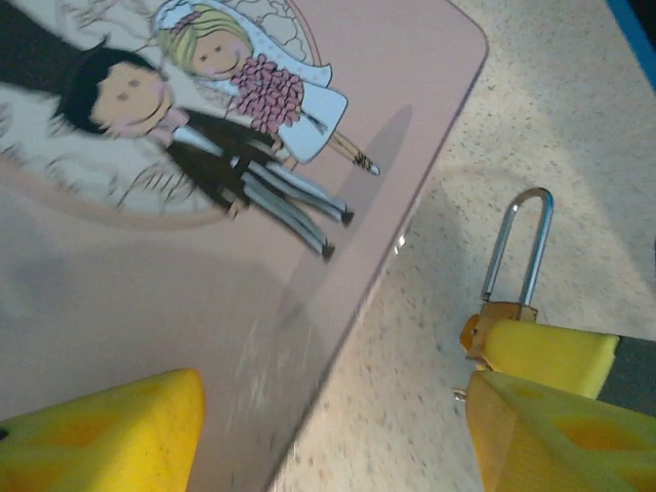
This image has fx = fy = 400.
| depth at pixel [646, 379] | 12.0 cm |
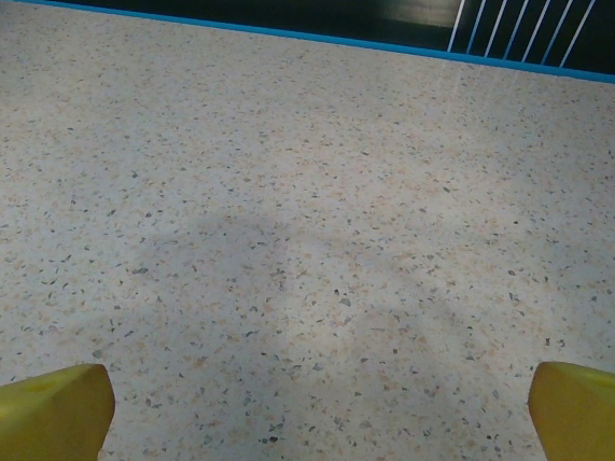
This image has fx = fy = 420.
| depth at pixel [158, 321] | 19.0 cm |
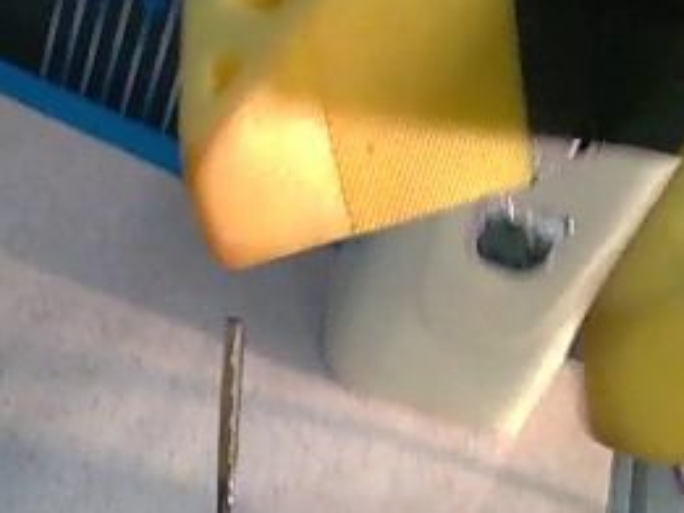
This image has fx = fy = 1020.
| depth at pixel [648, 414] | 7.7 cm |
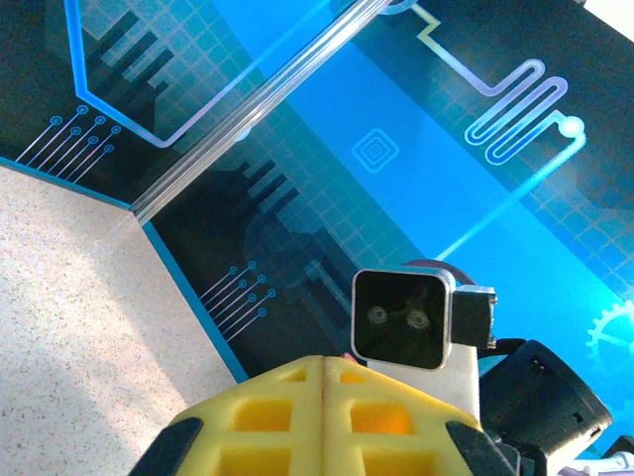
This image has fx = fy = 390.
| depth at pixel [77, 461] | 35.6 cm |
